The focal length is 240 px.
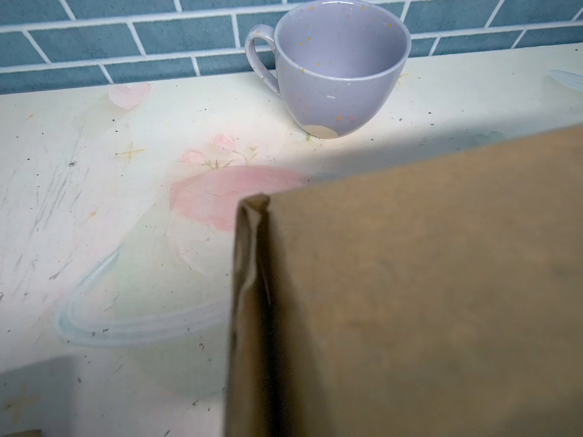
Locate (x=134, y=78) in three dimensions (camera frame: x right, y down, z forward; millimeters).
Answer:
(-228, -188, 359)

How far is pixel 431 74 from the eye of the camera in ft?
1.120

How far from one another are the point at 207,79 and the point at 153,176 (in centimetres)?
15.4

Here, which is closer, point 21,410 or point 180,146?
point 21,410

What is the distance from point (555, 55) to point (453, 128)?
209 mm

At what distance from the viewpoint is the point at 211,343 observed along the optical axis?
176mm

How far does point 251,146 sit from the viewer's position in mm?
275

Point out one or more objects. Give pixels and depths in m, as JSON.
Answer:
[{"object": "lavender cup", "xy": [336, 68], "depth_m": 0.293}]

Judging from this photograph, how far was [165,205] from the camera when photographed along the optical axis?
235mm

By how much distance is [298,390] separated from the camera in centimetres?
9.7

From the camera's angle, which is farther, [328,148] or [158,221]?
[328,148]

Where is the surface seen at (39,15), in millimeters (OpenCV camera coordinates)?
(-292, -220, 290)

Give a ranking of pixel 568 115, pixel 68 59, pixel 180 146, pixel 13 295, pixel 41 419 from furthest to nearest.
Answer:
pixel 68 59 > pixel 568 115 > pixel 180 146 > pixel 13 295 > pixel 41 419

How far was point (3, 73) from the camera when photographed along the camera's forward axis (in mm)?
328

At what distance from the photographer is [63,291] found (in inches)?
7.58

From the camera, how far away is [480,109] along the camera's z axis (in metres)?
0.311

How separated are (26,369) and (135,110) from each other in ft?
0.865

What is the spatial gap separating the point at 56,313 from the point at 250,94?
288 mm
